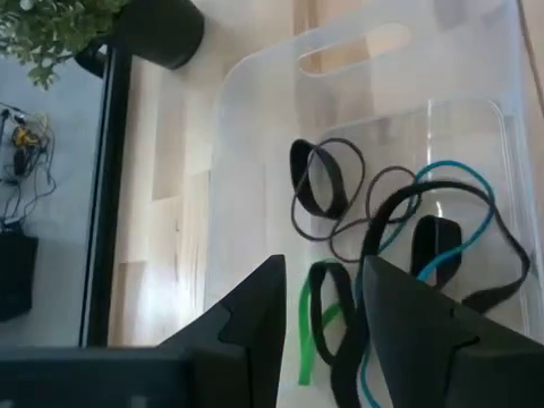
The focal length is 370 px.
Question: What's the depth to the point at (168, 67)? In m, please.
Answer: The depth is 0.37m.

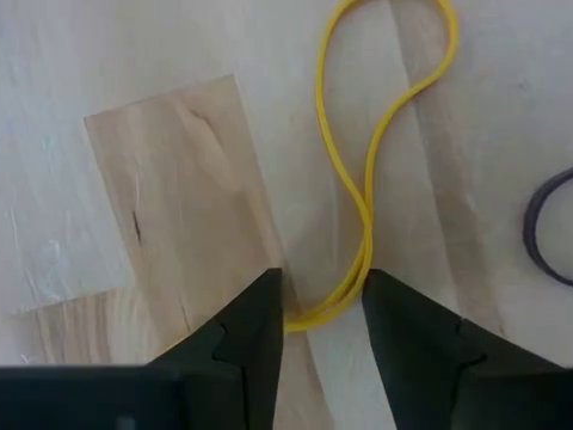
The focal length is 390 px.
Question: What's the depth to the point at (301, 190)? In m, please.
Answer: The depth is 0.08m.

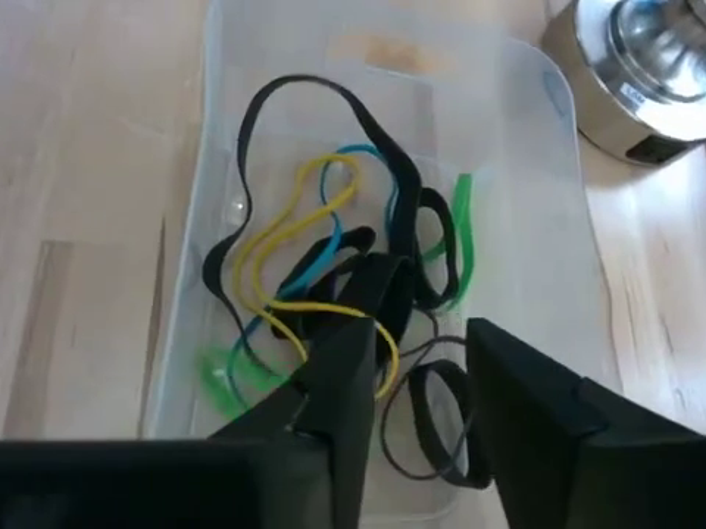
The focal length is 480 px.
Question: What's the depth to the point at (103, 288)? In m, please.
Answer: The depth is 0.20m.

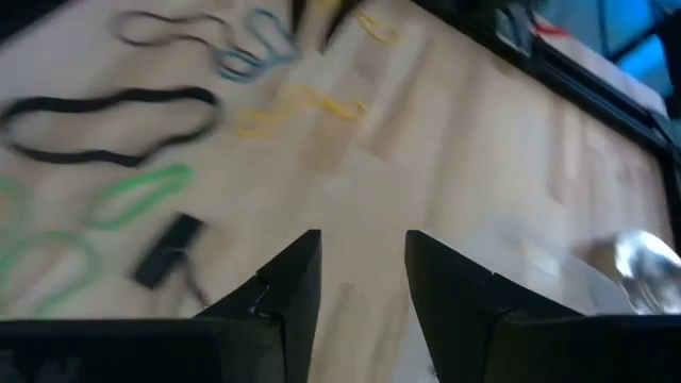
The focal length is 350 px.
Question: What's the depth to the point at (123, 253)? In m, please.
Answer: The depth is 0.23m.

